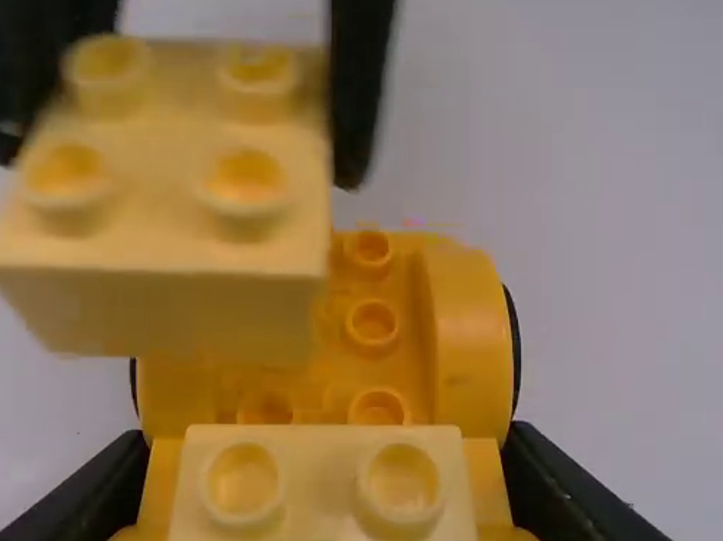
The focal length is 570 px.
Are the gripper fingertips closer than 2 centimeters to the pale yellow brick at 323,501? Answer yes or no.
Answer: no
